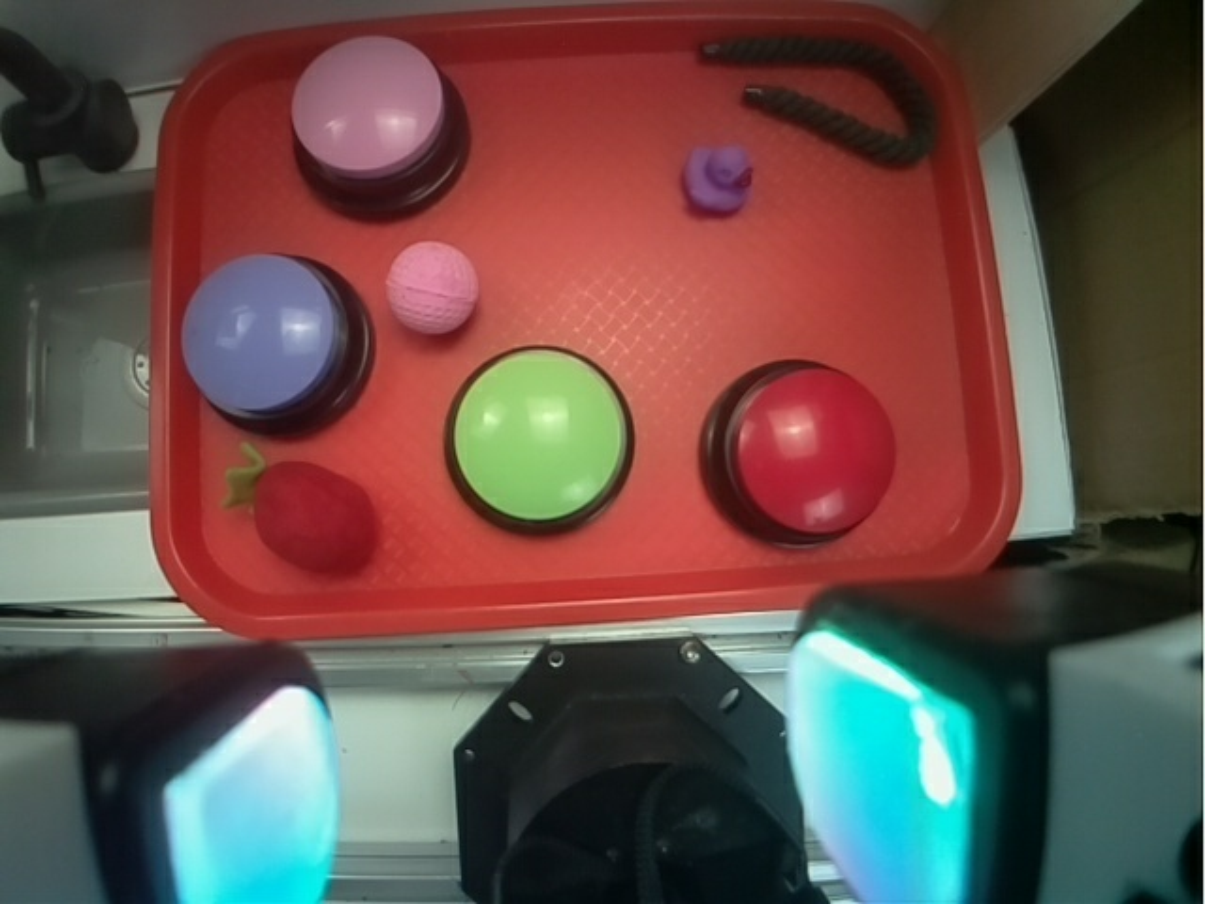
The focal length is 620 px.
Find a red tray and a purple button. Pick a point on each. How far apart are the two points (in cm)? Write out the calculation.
Red tray: pixel (622, 285), depth ≈ 30.5 cm
Purple button: pixel (273, 336), depth ≈ 27.9 cm
Difference across the image ≈ 16.3 cm
Depth difference = 30.5 − 27.9 = 2.6 cm
Total distance = √(difference across the image² + depth difference²) = √(16.3² + 2.6²) = 16.5 cm
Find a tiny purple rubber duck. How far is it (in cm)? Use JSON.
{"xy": [718, 179], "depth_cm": 29.0}
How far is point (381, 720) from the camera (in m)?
0.300
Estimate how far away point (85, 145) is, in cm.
30.5
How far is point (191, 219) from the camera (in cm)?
30.9
